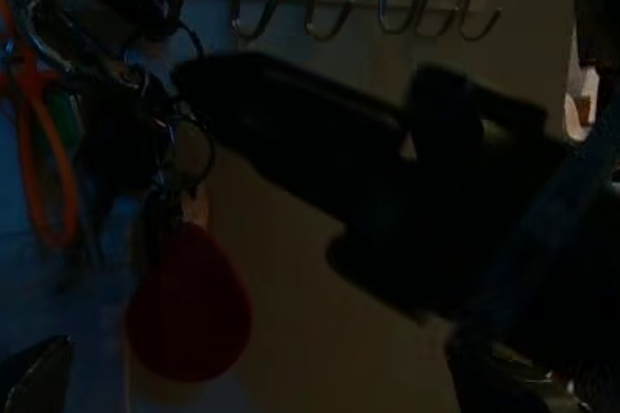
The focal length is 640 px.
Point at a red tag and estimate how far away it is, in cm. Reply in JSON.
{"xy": [187, 307], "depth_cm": 18.7}
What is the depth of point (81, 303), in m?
0.174
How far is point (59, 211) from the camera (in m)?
0.164
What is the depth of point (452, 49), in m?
0.277
